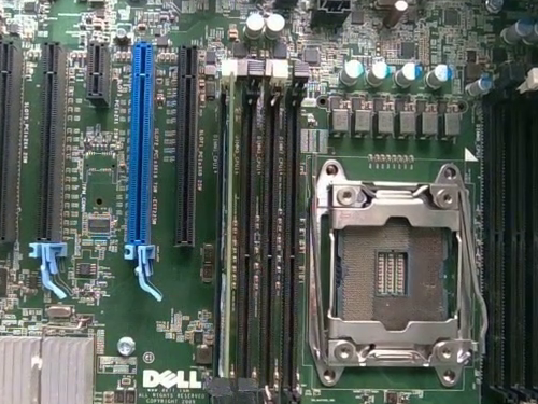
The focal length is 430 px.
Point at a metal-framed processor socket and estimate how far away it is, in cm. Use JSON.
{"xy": [393, 272], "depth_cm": 19.5}
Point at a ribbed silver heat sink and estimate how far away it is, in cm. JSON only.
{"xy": [39, 385], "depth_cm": 18.5}
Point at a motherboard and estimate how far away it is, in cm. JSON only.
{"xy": [105, 325], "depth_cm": 19.4}
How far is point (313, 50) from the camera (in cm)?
19.9
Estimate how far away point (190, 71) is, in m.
0.192
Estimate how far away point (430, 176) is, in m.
0.199
